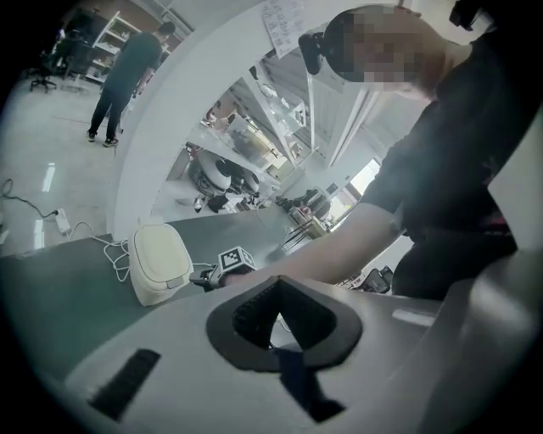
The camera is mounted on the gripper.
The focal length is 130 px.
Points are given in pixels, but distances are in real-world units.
Say how far pixel (172, 196) is from pixel (365, 158). Roughly is fine. Answer: About 5.8 m.
Estimate, in the real 3D scene, the distance from pixel (359, 119) to pixel (268, 223). Roughly is fine. Answer: About 2.6 m.
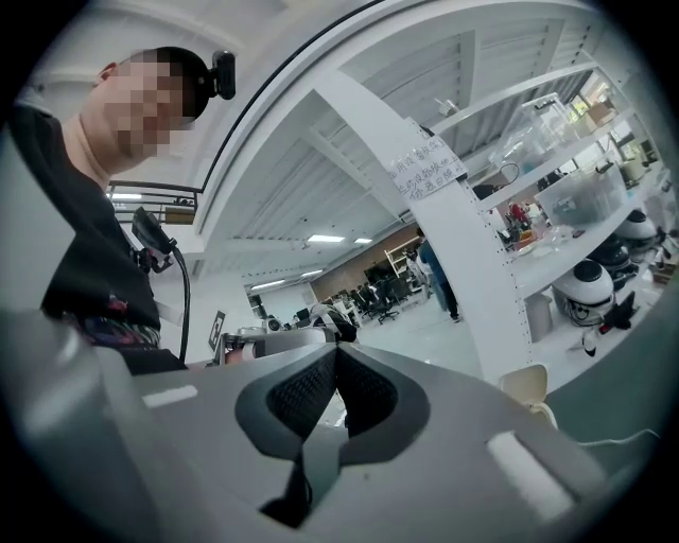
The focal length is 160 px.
Say how far pixel (274, 141) is from pixel (377, 138). Roughly is fine. Answer: About 1.0 m.
Estimate, in the real 3D scene, the distance from pixel (268, 277) to pixel (396, 265). Roughly is fine. Answer: About 3.7 m.
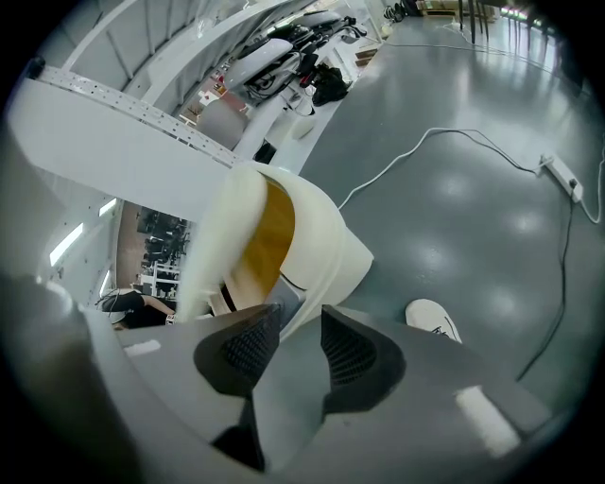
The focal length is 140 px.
Say how far pixel (405, 182) is from pixel (285, 368). Roughly is fine. Answer: About 0.8 m.
Estimate, in the real 3D scene, the distance from pixel (379, 288) to pixel (417, 198). Roughly is fine. Answer: About 0.3 m.
